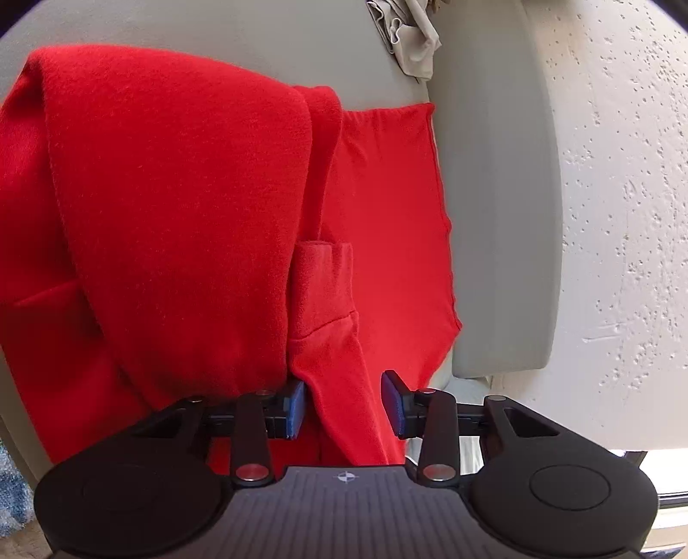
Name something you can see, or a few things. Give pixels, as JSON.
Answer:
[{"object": "red sweater", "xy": [172, 194]}]

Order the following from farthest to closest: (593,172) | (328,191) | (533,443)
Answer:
(593,172) > (328,191) > (533,443)

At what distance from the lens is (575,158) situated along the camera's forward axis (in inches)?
20.80

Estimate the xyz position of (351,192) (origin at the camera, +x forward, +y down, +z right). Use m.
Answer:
(0.237, -0.084, 0.003)

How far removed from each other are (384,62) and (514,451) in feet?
1.239

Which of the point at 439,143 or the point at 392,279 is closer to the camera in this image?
the point at 392,279

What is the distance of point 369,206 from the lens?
0.268 metres

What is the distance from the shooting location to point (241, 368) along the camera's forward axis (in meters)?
0.111

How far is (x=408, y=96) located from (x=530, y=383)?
776 millimetres

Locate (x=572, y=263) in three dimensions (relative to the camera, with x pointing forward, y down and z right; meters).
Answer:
(0.617, -0.091, 0.529)

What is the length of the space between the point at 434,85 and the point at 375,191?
37.4 cm

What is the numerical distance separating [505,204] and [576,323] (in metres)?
0.388

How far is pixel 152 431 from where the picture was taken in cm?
7.1

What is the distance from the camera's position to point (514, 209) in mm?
527

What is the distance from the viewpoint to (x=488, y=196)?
525mm

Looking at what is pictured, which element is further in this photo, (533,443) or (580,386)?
(580,386)

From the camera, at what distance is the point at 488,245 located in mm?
555

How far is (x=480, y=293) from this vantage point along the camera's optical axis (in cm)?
58.7
